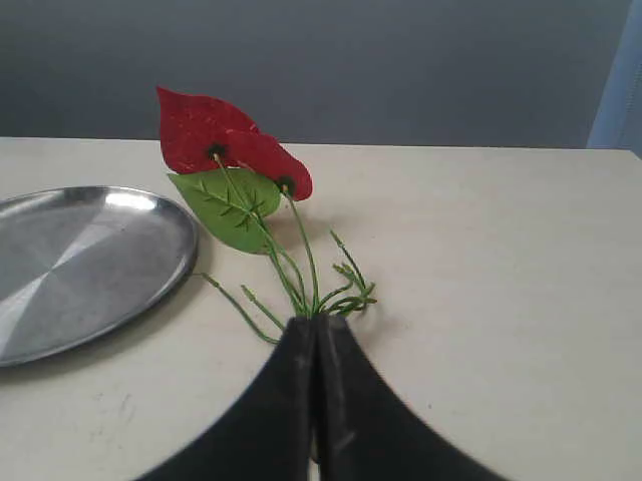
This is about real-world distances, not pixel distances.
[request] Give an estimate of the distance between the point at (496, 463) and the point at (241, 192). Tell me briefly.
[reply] Estimated: 29.3 cm.
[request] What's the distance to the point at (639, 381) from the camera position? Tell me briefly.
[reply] Maybe 33.8 cm.
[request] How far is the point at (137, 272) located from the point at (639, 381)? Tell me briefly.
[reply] About 39.4 cm.
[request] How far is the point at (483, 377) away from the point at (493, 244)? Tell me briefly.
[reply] It's about 16.8 cm.
